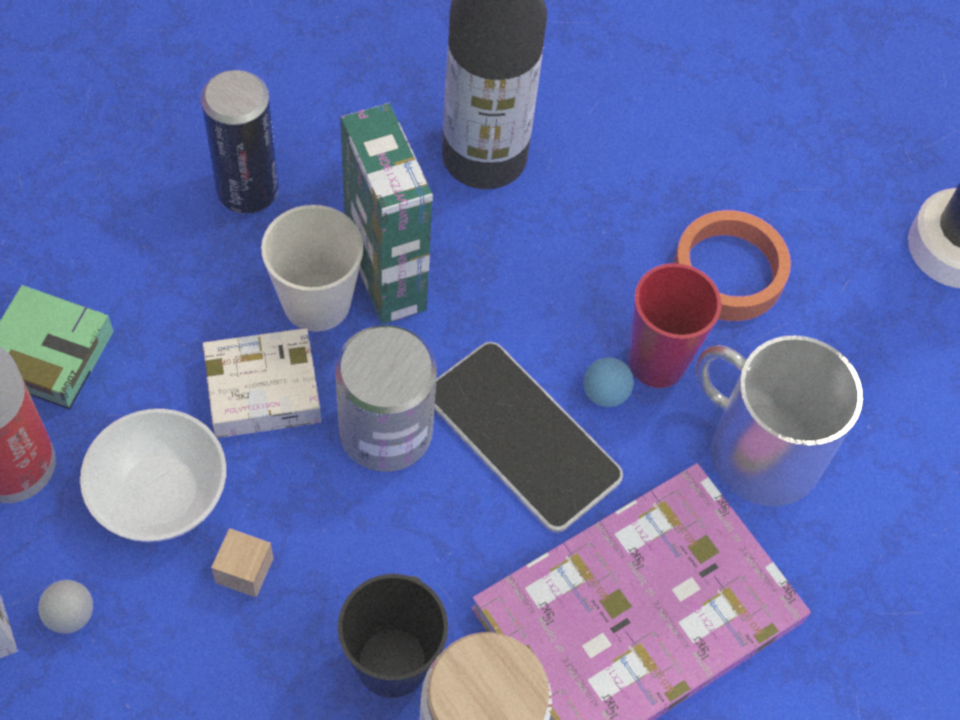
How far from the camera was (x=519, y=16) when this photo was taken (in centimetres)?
115.0

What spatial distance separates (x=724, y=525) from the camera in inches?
45.79

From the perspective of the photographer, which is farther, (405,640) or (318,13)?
(318,13)

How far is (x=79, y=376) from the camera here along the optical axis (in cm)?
120.0

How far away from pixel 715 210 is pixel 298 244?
0.37m

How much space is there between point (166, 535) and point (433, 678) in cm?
25.8

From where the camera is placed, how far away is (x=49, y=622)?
43.09 inches

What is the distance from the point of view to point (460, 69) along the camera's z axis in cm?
120.2

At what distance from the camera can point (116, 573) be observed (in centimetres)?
114.4

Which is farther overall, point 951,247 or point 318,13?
point 318,13

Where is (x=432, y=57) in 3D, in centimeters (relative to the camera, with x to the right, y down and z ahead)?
(-4.3, -27.6, 139.3)

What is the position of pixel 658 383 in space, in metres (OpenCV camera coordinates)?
(0.144, 0.019, 1.235)

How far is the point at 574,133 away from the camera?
1.36 meters

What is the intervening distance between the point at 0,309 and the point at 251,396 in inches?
9.09

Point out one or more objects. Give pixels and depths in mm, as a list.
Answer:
- mug (789,404): 1227 mm

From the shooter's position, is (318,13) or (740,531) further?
(318,13)

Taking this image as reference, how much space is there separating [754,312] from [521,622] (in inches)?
13.44

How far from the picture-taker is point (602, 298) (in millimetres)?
1281
